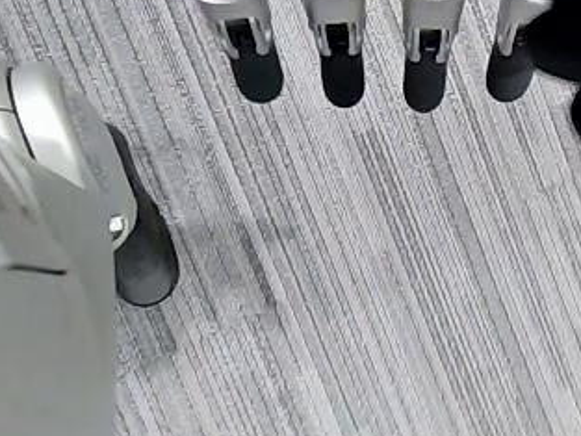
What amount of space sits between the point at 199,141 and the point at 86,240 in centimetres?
35.0

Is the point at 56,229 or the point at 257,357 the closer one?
the point at 56,229

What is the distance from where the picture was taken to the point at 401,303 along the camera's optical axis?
0.63m

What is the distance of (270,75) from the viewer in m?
0.19

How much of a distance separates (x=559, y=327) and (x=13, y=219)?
61.2 centimetres

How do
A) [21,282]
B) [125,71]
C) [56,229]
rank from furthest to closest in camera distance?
[125,71], [56,229], [21,282]

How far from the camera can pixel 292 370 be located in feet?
2.09

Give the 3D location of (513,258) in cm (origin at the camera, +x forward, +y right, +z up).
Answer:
(63.2, 25.2, -4.8)

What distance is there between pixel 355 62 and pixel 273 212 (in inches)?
16.82

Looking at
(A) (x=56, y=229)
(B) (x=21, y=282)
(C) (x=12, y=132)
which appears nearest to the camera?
(B) (x=21, y=282)

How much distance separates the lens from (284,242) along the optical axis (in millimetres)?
618

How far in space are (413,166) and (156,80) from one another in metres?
0.27

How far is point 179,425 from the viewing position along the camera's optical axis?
636 mm

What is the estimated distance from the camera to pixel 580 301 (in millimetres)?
643

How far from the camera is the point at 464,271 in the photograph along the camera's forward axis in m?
0.63

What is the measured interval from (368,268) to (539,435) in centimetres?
29.5

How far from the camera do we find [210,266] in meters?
0.62

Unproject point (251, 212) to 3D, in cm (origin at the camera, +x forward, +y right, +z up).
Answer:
(61.2, -3.7, 0.6)

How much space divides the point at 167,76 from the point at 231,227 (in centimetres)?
15.7

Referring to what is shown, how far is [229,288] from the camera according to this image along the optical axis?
0.62 m

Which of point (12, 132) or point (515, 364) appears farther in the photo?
point (515, 364)

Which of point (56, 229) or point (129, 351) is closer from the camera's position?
point (56, 229)

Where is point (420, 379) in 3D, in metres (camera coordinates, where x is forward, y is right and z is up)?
(0.645, 0.144, -0.181)
